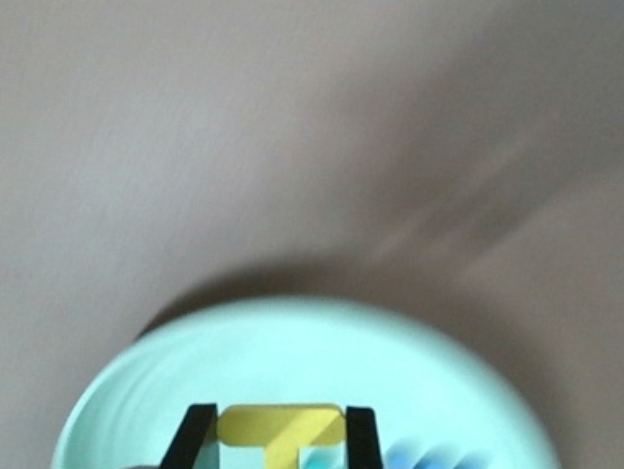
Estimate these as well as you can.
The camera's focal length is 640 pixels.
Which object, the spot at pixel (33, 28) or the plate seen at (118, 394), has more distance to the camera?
the plate seen at (118, 394)
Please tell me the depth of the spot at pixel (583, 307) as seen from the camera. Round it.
23 cm
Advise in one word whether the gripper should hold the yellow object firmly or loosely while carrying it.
Firmly
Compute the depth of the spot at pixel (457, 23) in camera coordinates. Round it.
20 cm
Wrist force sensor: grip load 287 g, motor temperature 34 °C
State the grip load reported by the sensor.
287 g
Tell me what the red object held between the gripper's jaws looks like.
The object between the jaws is yellow, not red, and looks like a T shape.
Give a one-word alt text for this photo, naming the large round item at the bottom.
Plate
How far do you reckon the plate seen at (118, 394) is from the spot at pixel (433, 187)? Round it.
15 cm
